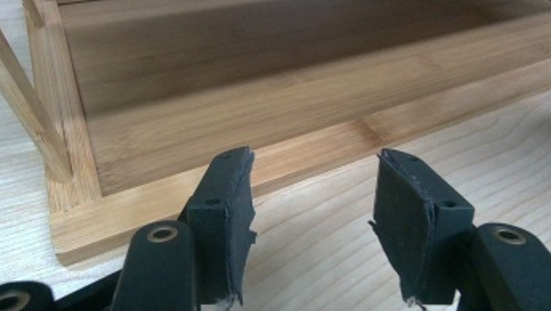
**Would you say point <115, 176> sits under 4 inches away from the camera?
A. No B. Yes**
A

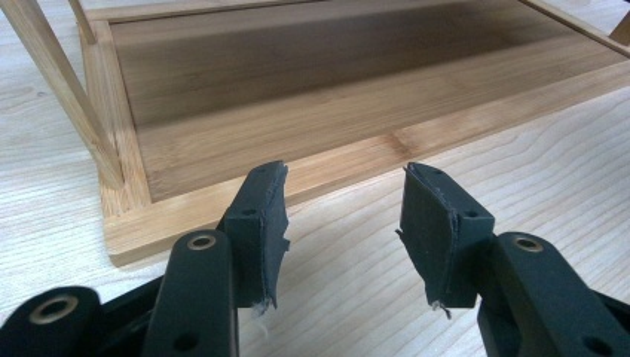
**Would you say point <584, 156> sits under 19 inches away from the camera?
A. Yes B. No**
A

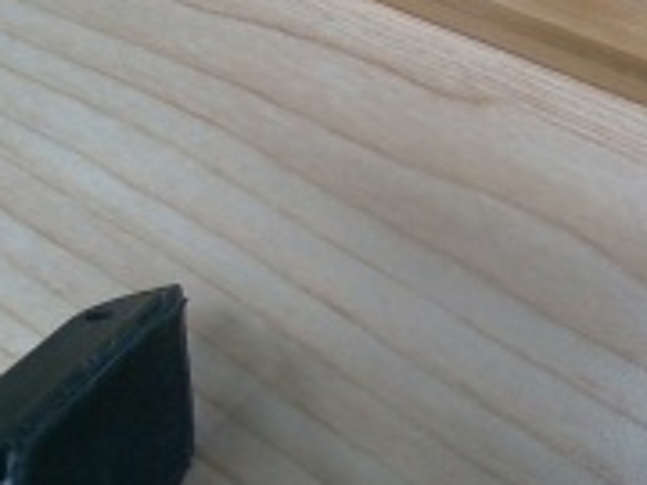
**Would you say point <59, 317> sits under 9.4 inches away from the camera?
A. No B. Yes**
B

